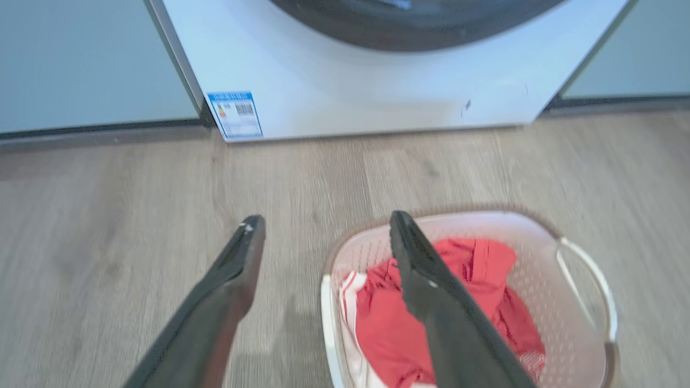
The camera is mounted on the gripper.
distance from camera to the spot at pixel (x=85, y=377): 43 cm
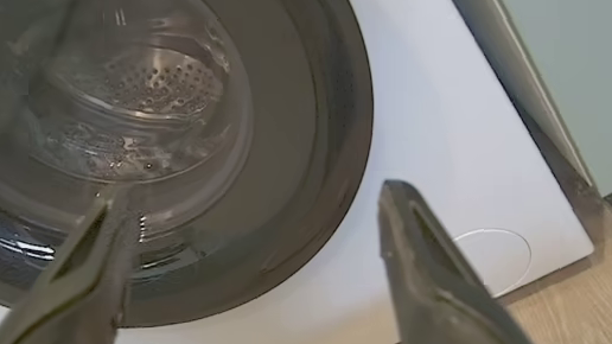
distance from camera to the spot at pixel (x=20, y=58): 49 cm
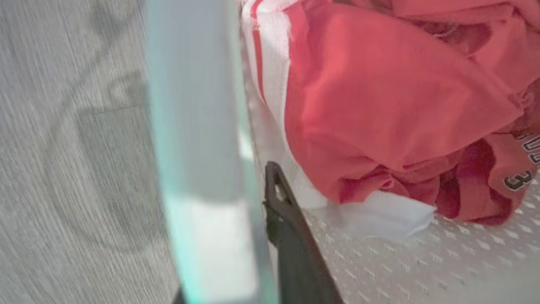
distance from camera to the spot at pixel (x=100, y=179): 20 cm
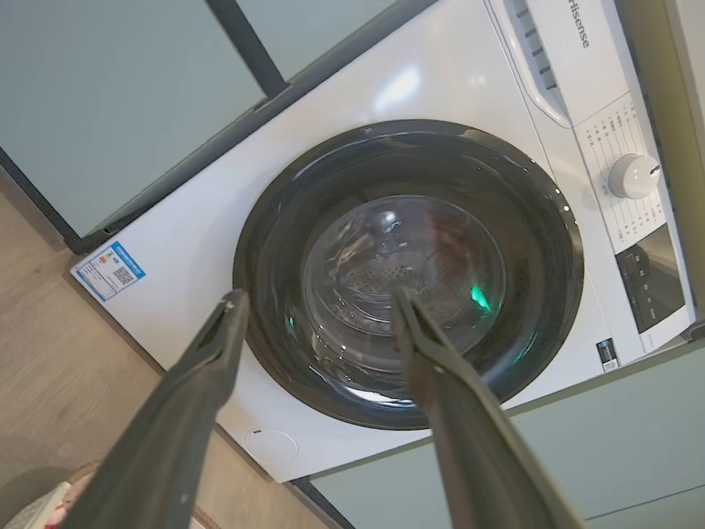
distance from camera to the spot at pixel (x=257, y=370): 62 cm
